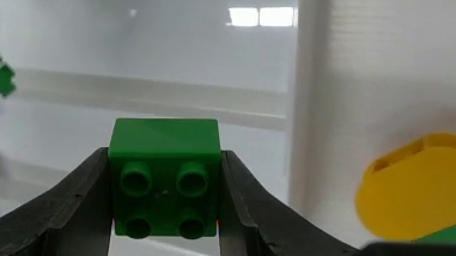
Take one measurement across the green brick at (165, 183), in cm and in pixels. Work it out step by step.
Real span: about 3.4 cm
Edges: (165, 120), (165, 235)
Span in pixels = 235 - 120 = 115 px
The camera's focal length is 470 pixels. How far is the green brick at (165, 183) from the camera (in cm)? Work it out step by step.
Depth = focal length * real span / span in pixels = 470 * 3.4 / 115 = 13.9 cm
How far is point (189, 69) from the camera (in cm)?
30.3
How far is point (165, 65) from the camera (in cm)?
31.0
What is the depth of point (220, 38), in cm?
29.0
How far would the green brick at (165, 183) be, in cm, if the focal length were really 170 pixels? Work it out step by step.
Depth = focal length * real span / span in pixels = 170 * 3.4 / 115 = 5.0 cm
